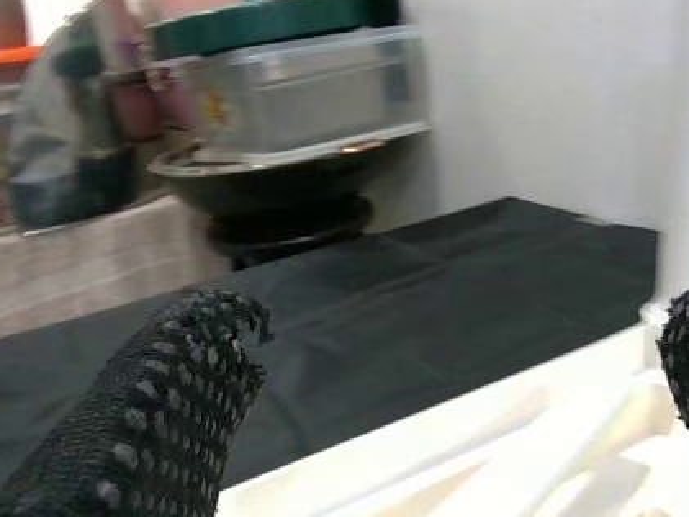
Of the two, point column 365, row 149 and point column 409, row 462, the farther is point column 365, row 149.
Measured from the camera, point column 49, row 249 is 112.3 cm away.
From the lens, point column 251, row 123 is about 90.2 cm away.
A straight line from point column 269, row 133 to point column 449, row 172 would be 26.6 cm long.
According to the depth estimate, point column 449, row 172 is 97.1 cm from the camera.
